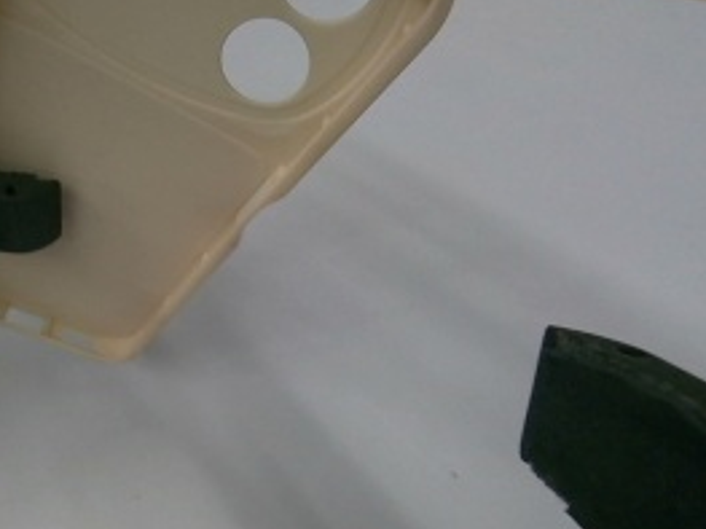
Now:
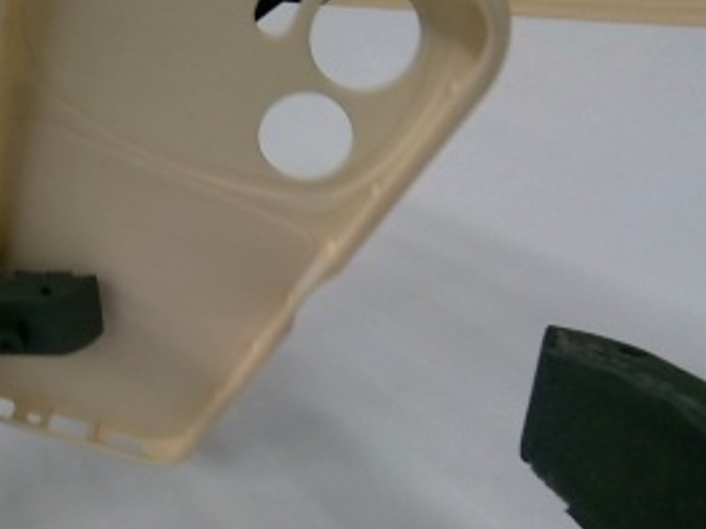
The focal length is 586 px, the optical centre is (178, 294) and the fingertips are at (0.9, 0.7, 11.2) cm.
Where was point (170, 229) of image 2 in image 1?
[125, 138]
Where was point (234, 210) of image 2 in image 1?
[188, 124]
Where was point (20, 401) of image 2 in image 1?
out of view
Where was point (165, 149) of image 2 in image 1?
[125, 56]
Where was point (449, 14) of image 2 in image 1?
out of view
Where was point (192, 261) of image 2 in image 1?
[144, 171]
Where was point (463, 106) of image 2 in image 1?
[412, 48]
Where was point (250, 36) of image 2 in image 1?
out of view
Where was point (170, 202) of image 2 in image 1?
[127, 111]
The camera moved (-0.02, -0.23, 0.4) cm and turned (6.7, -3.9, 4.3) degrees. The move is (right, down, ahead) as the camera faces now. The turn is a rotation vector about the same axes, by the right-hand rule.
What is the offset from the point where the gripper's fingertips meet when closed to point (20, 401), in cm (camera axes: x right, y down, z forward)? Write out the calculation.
Match in image 1: out of view, so can't triangulate
Depth ≈ 18.6 cm
Right of the camera = (x − centre x) × depth ÷ focal length = (20 − 178) × 18.6 ÷ 586 = -5.0 cm
Down from the camera = (y − centre y) × depth ÷ focal length = (401 − 294) × 18.6 ÷ 586 = 3.4 cm
Offset = (right, down, depth) − fingertips = (-5.0, 3.4, 18.6) − (0.9, 0.7, 11.2) = (-5.9, 2.7, 7.4) cm
Between the fingers? no
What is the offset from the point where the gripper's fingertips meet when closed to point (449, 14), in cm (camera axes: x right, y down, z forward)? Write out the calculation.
Match in image 1: out of view, so can't triangulate
Depth ≈ 9.8 cm
Right of the camera = (x − centre x) × depth ÷ focal length = (449 − 178) × 9.8 ÷ 586 = 4.5 cm
Down from the camera = (y − centre y) × depth ÷ focal length = (14 − 294) × 9.8 ÷ 586 = -4.7 cm
Offset = (right, down, depth) − fingertips = (4.5, -4.7, 9.8) − (0.9, 0.7, 11.2) = (3.6, -5.4, -1.4) cm
Between the fingers? no
